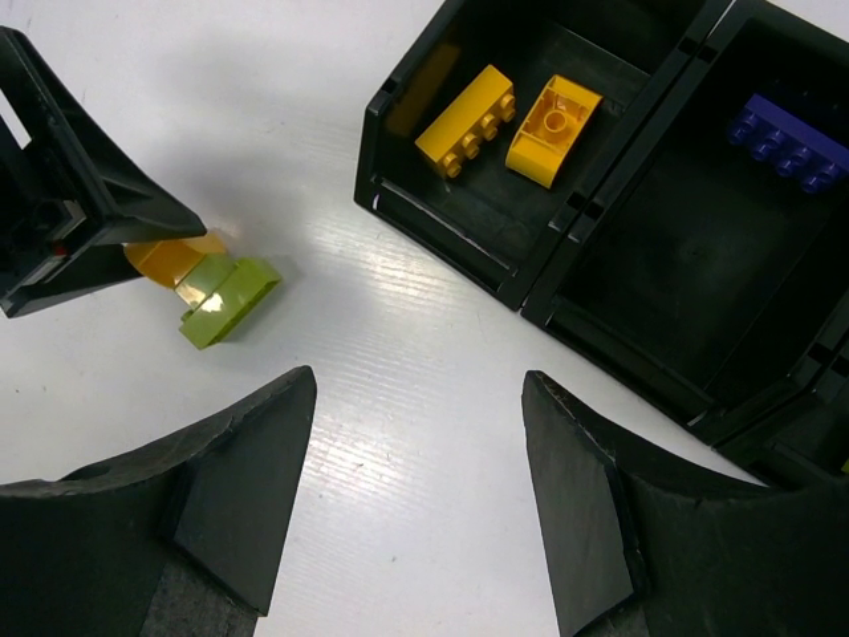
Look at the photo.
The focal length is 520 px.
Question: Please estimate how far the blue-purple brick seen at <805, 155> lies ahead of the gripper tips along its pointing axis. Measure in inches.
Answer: 6.1 in.

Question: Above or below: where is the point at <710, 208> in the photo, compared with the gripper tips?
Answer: In the photo, the point at <710, 208> is above the gripper tips.

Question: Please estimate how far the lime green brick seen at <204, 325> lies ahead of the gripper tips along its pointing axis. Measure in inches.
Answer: 4.6 in.

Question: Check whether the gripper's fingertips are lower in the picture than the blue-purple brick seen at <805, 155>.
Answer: Yes.

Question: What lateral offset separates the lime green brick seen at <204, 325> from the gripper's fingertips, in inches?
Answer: My estimate is 5.4 in to the left.

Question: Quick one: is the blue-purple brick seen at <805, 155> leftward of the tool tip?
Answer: No.

